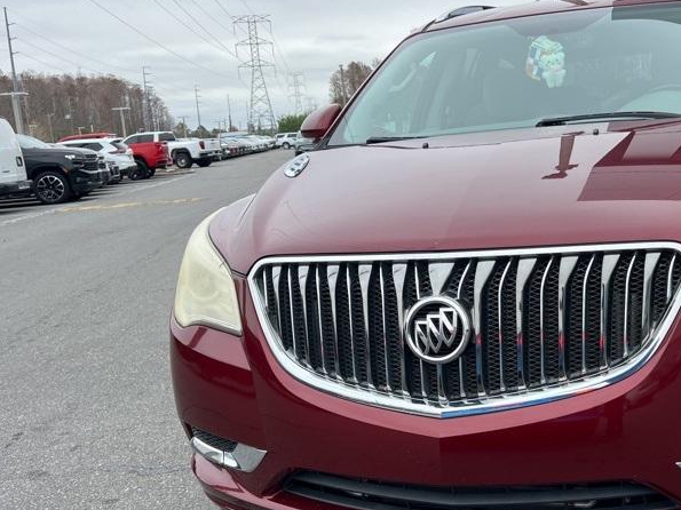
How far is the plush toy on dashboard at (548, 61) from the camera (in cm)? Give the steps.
Edges: (547, 36), (547, 87)
Real span ≈ 20.3 cm
Apparent span = 87 - 36 = 51 px
Focal length ≈ 870 px
Depth = focal length × real span / apparent span = 870 × 20.3 / 51 = 346.3 cm
